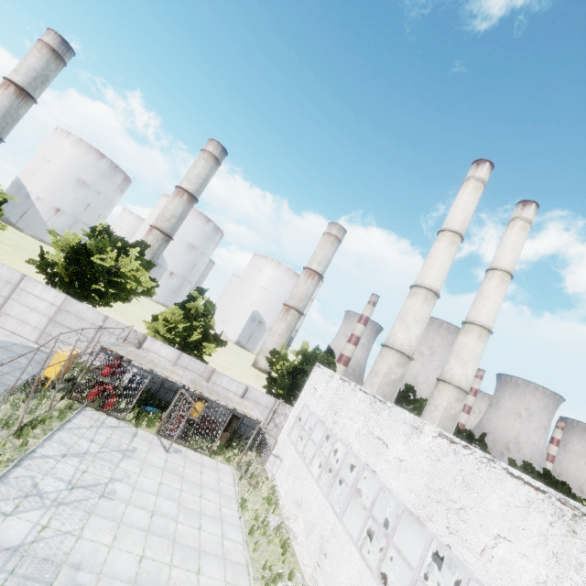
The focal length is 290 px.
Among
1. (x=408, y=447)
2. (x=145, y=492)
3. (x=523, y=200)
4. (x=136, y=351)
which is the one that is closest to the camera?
(x=408, y=447)

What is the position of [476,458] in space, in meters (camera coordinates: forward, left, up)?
(8.84, -5.54, -4.98)

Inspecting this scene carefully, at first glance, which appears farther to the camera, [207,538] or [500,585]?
[207,538]

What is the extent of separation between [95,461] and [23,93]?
82.3 metres

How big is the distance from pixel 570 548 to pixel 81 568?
12.1 m

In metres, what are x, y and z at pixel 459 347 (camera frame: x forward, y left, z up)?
(27.81, -15.77, -5.17)

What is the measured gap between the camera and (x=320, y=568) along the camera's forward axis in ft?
38.4

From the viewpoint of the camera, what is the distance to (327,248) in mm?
74938

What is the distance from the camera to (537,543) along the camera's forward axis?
266 inches

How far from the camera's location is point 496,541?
24.3 ft

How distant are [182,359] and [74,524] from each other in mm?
13768

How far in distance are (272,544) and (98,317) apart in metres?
18.0

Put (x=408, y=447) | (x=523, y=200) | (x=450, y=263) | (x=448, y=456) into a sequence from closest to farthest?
(x=448, y=456) → (x=408, y=447) → (x=450, y=263) → (x=523, y=200)

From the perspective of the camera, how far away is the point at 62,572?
25.3 ft

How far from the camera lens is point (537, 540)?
6.77 metres

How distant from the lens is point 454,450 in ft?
31.3

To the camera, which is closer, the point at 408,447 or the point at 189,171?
the point at 408,447

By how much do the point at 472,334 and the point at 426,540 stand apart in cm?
2238

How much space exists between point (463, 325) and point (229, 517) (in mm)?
26016

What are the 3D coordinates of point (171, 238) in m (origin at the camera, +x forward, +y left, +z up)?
(67.06, 27.77, 12.47)

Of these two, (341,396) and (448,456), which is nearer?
(448,456)

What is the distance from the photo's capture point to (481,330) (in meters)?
27.5

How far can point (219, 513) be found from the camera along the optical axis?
13.3 meters
